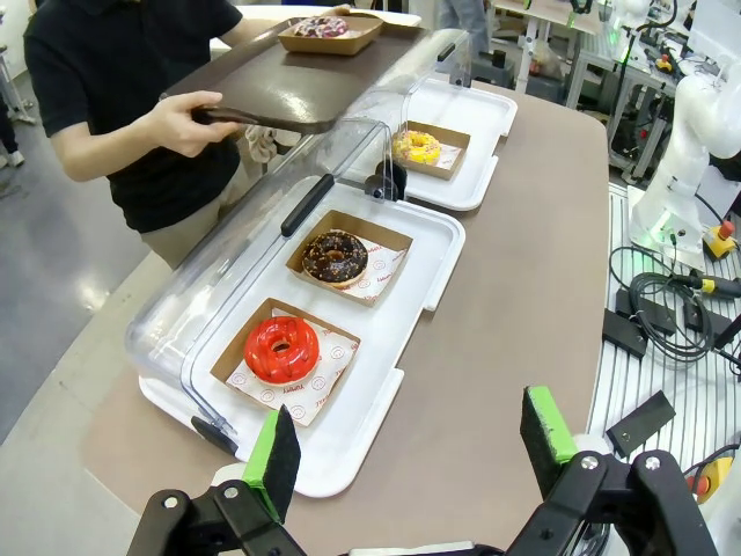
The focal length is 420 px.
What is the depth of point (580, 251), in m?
0.644
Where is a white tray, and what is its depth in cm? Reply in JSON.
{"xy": [336, 445], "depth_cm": 45.0}
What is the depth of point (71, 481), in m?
1.136
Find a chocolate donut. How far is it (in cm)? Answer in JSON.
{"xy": [336, 257], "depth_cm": 59.1}
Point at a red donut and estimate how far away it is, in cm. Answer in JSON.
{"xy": [281, 348], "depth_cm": 50.2}
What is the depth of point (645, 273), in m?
0.791
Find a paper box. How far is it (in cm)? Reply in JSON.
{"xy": [387, 246], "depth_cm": 62.9}
